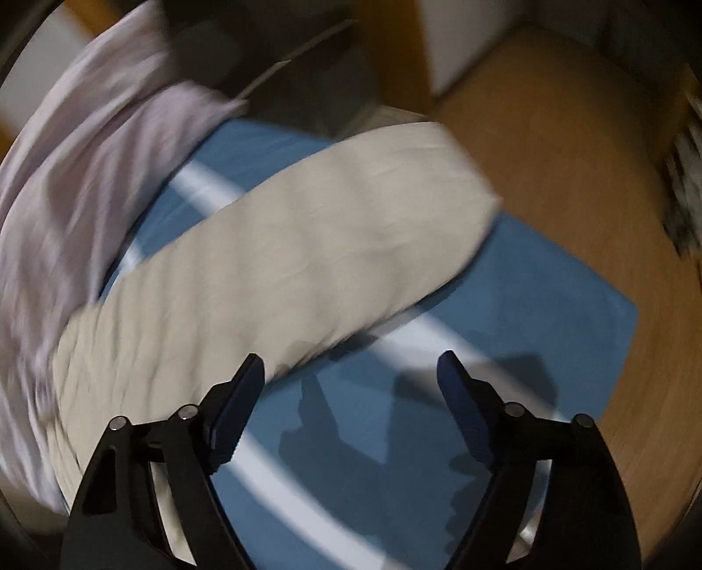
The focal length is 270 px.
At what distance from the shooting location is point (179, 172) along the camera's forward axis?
0.918 ft

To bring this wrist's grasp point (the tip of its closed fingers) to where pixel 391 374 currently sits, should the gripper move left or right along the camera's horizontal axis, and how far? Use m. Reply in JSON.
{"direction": "right", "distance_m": 0.023}

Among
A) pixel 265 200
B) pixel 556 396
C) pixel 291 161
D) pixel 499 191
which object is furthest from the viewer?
pixel 499 191

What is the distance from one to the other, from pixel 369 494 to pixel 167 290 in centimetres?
24.2

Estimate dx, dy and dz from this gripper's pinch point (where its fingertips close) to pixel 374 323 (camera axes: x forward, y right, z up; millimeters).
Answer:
(26, 13, 14)

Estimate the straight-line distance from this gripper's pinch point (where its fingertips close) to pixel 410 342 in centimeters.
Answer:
4.5

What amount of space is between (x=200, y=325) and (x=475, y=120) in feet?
4.761

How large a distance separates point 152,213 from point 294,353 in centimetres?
29.4

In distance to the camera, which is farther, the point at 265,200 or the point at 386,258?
the point at 265,200

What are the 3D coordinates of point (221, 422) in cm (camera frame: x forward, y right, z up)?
(6.9, -4.0, -4.3)

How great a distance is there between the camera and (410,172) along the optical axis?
0.173 meters

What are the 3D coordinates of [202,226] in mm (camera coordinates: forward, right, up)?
(231, -146, 57)

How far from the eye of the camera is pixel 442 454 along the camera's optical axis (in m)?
0.130

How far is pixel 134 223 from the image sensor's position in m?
0.268

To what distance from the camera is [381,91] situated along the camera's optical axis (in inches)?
43.63

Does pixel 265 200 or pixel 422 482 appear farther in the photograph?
pixel 265 200

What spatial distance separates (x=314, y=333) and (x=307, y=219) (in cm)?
8.1

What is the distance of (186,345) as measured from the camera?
0.583ft

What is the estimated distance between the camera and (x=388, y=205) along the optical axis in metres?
0.171

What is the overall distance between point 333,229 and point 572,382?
189 mm

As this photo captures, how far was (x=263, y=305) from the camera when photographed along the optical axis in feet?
0.574

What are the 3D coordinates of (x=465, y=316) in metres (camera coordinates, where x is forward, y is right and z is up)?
(0.153, 0.069, -0.019)

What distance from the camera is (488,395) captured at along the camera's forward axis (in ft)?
0.246

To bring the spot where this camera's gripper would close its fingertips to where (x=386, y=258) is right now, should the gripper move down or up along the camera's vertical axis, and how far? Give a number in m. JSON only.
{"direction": "up", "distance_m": 0.052}

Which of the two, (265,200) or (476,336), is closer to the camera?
(476,336)

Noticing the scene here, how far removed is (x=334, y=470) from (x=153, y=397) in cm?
15.2

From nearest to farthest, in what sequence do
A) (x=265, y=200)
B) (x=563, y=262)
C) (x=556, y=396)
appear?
(x=556, y=396) → (x=563, y=262) → (x=265, y=200)
